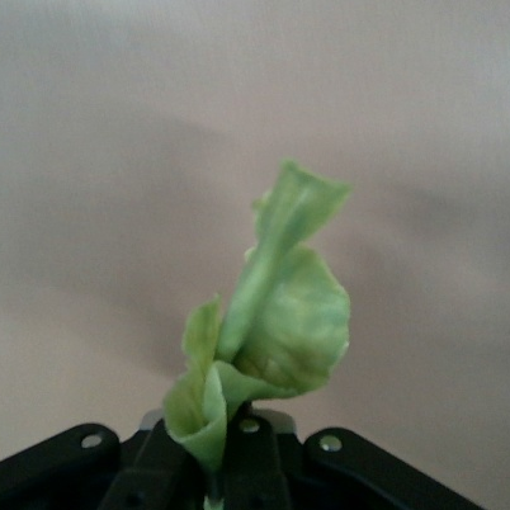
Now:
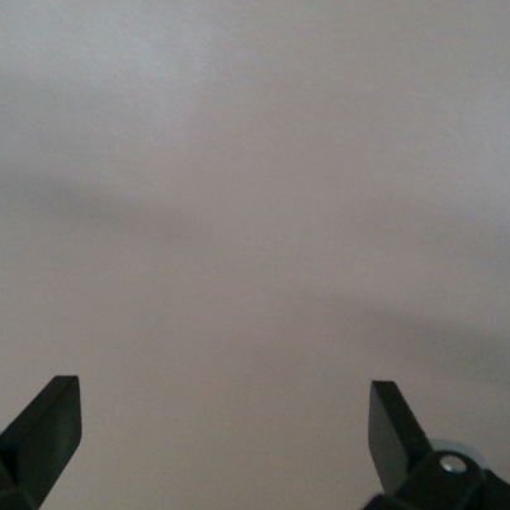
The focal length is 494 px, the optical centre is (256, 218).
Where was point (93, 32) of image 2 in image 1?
out of view
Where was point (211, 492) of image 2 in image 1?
out of view
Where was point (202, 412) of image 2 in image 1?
[126, 425]
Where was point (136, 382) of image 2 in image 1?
[11, 370]
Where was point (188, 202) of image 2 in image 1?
[86, 32]
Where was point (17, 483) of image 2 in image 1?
on the gripper
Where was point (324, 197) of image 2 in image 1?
[363, 20]
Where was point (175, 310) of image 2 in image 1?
[71, 247]
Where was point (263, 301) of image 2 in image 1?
[233, 234]
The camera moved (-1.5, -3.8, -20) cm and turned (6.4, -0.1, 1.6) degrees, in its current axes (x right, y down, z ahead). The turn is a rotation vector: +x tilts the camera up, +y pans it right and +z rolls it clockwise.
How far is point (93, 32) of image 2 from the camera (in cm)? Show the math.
In image 1: out of view, so can't triangulate
Depth by eye ≈ 39.5 cm
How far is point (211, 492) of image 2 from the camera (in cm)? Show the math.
In image 1: out of view, so can't triangulate
Depth by eye ≈ 45.1 cm
